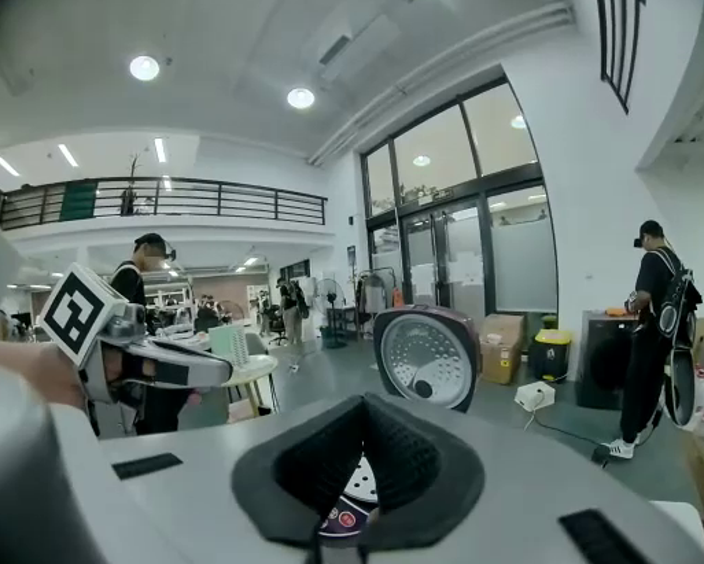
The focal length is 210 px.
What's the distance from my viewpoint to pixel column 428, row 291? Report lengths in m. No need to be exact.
about 3.6 m
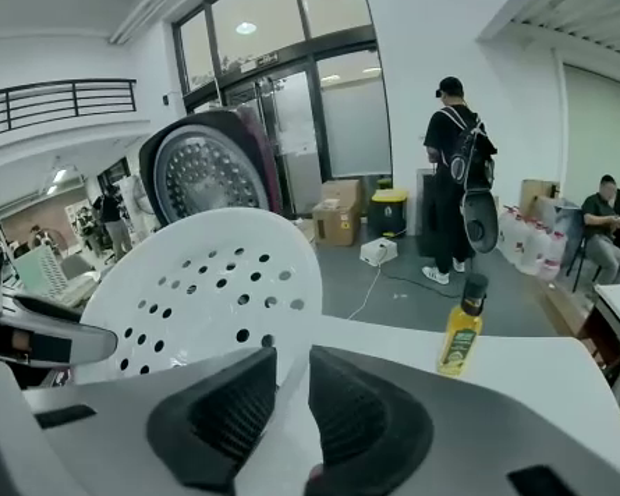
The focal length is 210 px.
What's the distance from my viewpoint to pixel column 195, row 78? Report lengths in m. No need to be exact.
about 2.9 m
